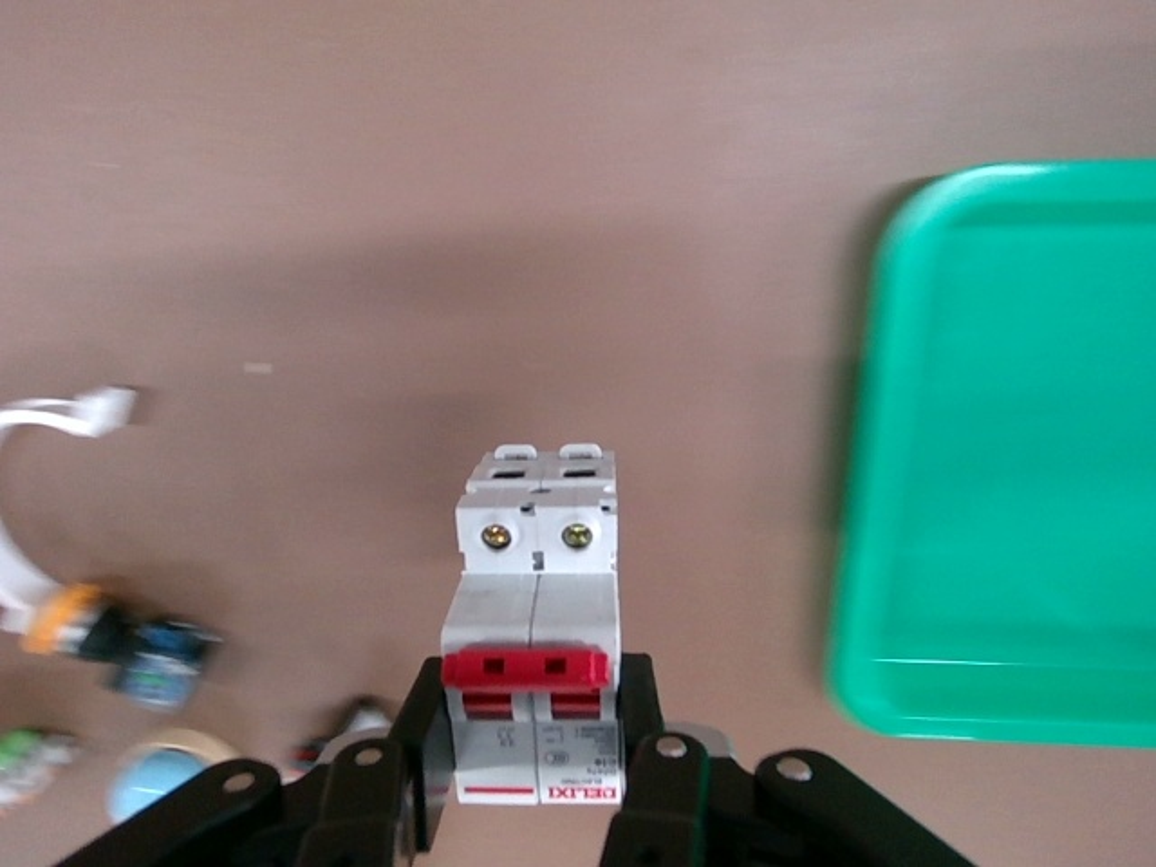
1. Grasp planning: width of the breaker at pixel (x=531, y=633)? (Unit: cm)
A gripper closing on the breaker at pixel (x=531, y=633) needs an opening of about 3.5 centimeters.
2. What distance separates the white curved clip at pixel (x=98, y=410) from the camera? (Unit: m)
The white curved clip at pixel (x=98, y=410) has a depth from the camera of 0.326 meters.
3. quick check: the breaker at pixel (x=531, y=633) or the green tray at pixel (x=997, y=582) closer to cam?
Between the breaker at pixel (x=531, y=633) and the green tray at pixel (x=997, y=582), the lens is nearest to the breaker.
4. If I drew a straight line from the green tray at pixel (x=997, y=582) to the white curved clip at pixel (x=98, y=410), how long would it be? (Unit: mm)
The real-world distance between the green tray at pixel (x=997, y=582) and the white curved clip at pixel (x=98, y=410) is approximately 440 millimeters.
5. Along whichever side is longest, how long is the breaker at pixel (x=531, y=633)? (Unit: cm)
The overall length of the breaker at pixel (x=531, y=633) works out to 8.6 centimeters.
